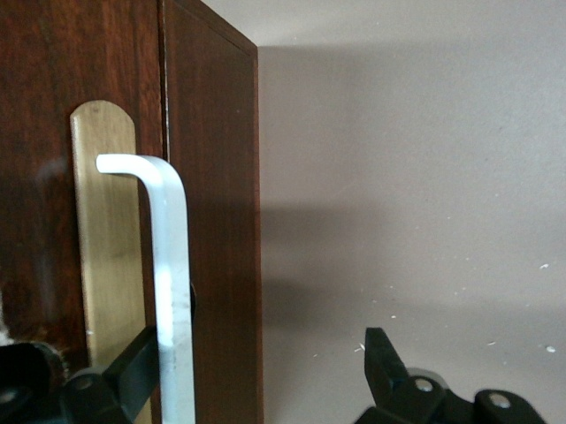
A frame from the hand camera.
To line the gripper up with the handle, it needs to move three centimetres to the left.
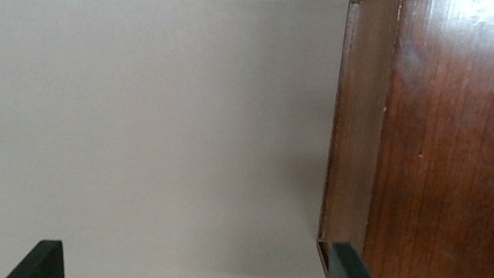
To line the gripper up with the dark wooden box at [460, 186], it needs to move twenty-two centimetres to the right.
